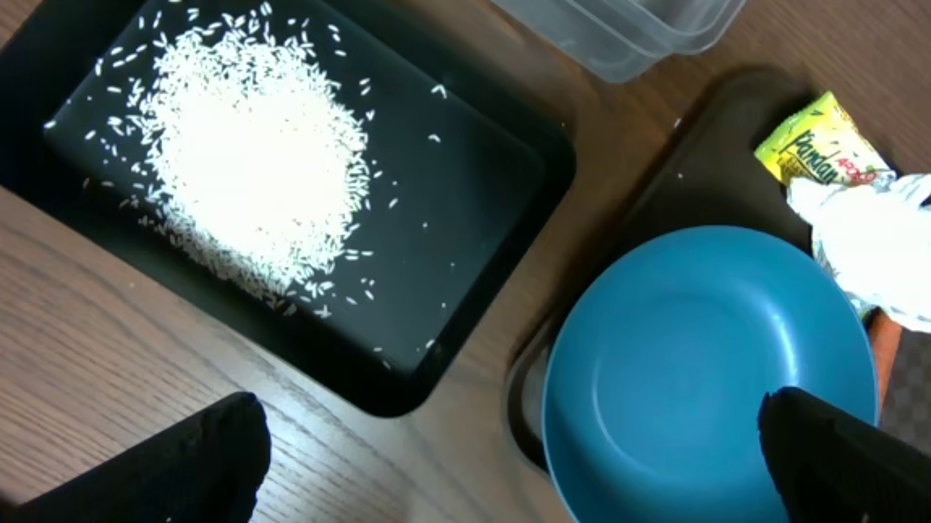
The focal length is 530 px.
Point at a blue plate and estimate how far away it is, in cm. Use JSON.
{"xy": [713, 321], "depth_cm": 34.1}
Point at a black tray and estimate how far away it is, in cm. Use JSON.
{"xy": [480, 183], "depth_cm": 32.5}
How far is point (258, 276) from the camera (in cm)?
30.4
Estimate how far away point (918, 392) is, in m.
0.364
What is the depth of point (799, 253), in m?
0.306
